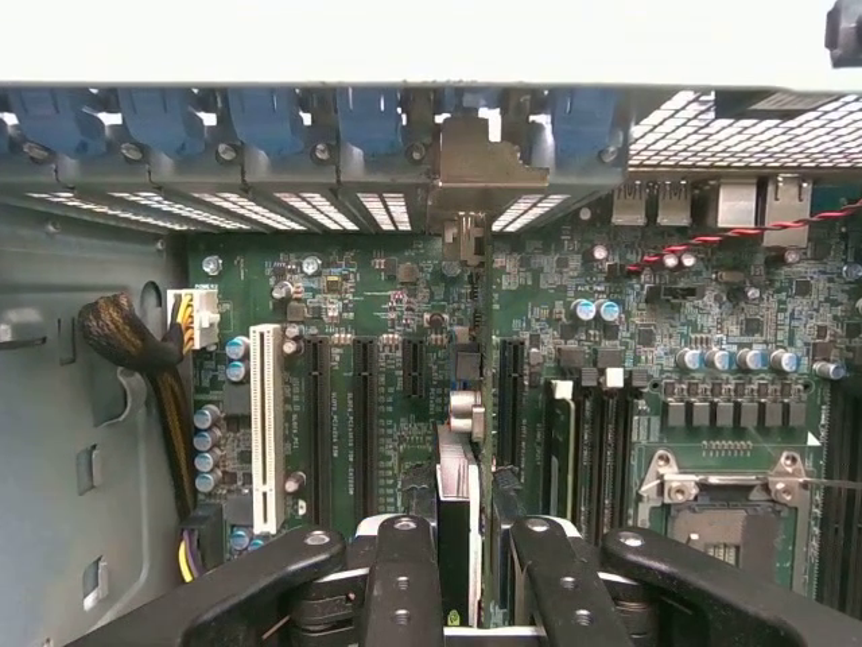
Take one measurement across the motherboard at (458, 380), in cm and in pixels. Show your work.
True size ≈ 27.6 cm
Edges: (195, 364), (832, 404)
Size in the image = √((832 − 195)² + (404 − 364)²) = 638 px
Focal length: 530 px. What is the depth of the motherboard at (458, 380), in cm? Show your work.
Depth = focal length × true size / size in the image = 530 × 27.6 / 638 = 22.9 cm
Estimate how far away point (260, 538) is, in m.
0.226
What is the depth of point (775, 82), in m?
0.072
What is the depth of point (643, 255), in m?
0.222
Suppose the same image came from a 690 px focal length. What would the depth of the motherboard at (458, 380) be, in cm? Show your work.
Depth = focal length × true size / size in the image = 690 × 27.6 / 638 = 29.8 cm
